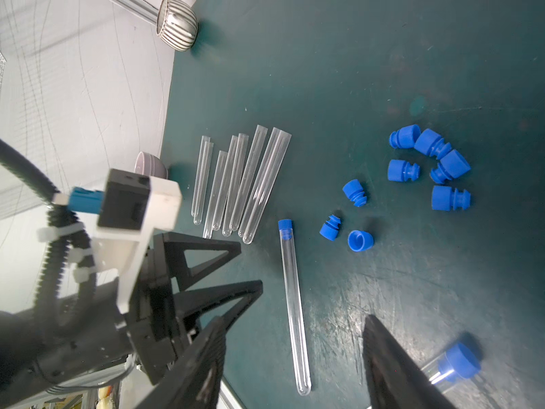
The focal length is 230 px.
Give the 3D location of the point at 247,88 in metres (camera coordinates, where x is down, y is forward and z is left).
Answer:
(-0.181, 0.385, 0.041)

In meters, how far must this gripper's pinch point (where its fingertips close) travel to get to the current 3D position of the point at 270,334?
0.208

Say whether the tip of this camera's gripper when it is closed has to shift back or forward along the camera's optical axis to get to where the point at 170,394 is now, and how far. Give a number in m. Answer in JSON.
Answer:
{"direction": "back", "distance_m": 0.029}

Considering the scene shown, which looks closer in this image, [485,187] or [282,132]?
[485,187]

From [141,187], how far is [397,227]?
0.625 feet

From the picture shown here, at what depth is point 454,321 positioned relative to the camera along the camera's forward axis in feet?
0.480

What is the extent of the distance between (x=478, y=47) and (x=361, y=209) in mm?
137

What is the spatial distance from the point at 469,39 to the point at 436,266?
15.5 cm

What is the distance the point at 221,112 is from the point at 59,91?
1.652ft

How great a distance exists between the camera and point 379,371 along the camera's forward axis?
0.078 meters

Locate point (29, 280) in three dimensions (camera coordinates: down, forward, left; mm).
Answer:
(178, 634, 610)

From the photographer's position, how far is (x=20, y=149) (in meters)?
0.607

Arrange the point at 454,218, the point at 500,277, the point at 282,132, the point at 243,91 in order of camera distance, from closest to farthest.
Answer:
1. the point at 500,277
2. the point at 454,218
3. the point at 282,132
4. the point at 243,91

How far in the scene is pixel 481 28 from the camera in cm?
14.9

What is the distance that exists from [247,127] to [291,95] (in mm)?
99

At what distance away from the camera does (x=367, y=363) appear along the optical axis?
0.095m

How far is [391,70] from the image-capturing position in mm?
197

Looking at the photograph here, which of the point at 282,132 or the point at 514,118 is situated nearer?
the point at 514,118

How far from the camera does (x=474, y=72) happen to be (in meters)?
0.150

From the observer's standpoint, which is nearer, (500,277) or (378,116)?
(500,277)

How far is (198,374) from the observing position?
0.079 meters

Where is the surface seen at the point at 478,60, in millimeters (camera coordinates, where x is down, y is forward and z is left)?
(-95, 149, -145)

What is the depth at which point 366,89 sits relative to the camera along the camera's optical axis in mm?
214

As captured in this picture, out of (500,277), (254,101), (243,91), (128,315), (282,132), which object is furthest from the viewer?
(243,91)

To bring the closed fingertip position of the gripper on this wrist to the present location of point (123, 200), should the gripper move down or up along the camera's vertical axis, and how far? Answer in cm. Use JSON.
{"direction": "up", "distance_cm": 5.1}

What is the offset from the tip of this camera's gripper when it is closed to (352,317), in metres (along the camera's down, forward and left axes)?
(0.045, 0.106, -0.064)

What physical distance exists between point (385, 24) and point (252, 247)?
0.916 feet
